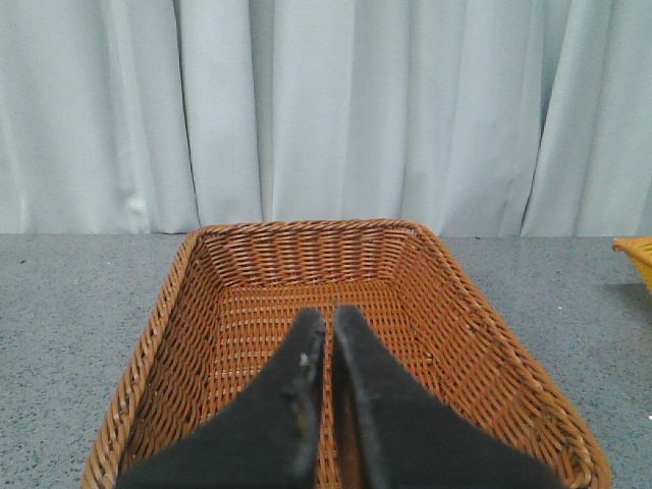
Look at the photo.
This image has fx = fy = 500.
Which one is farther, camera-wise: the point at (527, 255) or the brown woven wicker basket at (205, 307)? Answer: The point at (527, 255)
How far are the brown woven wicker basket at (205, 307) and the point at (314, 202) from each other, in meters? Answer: 0.26 meters
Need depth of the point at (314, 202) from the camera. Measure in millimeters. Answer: 662 millimeters
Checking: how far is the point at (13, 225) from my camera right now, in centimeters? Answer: 66 centimeters
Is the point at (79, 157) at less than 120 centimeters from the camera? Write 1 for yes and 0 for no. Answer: 1
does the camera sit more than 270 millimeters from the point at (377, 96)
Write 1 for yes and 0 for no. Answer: 1
